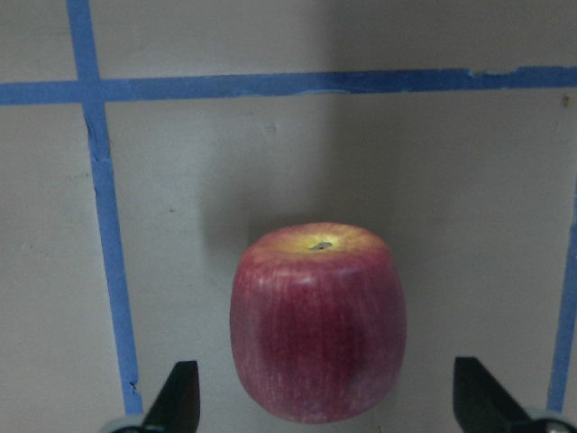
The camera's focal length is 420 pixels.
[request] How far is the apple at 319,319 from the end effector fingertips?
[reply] 24 mm
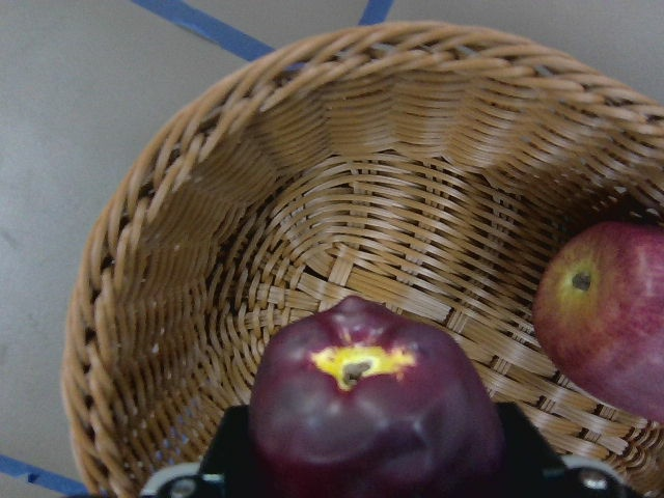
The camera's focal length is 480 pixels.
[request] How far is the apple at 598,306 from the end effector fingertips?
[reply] 92 mm
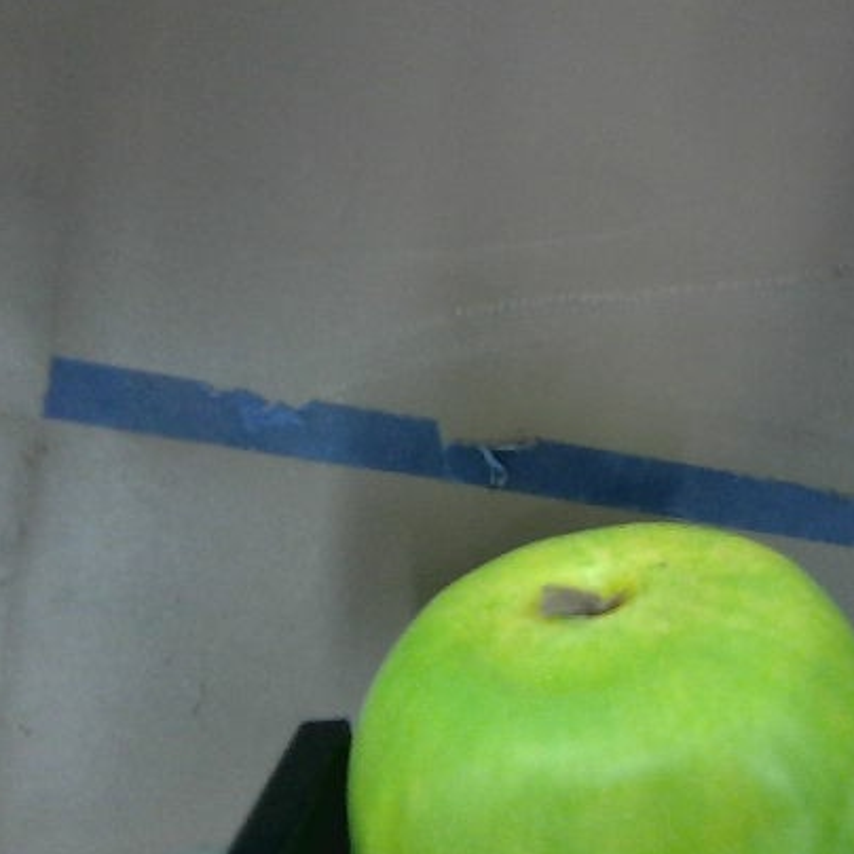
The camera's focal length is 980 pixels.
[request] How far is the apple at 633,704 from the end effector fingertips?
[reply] 44 mm
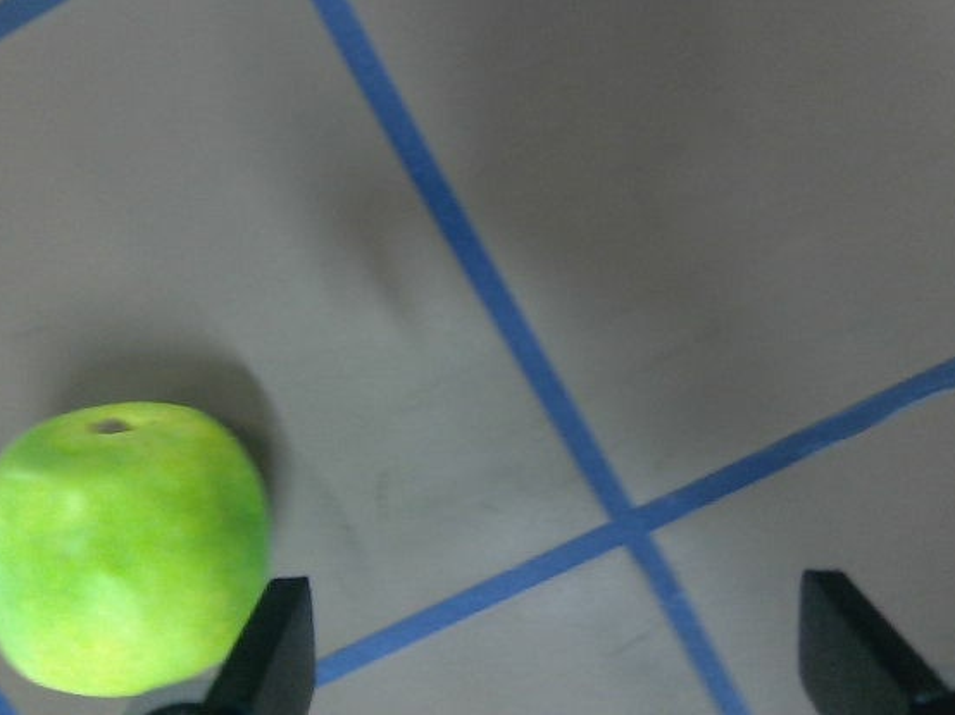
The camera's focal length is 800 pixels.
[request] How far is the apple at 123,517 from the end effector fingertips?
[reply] 123 mm
